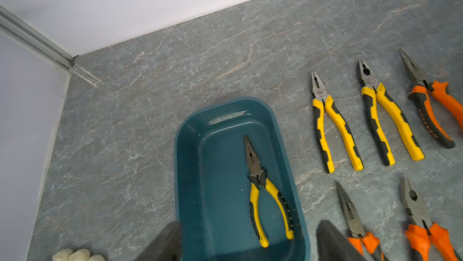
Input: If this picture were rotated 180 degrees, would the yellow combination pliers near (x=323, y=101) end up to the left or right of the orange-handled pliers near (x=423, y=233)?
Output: right
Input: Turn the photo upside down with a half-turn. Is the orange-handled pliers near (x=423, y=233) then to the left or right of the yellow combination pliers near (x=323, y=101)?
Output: left
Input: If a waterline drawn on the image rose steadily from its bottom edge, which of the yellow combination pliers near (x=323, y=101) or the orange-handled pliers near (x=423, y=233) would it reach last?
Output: the yellow combination pliers
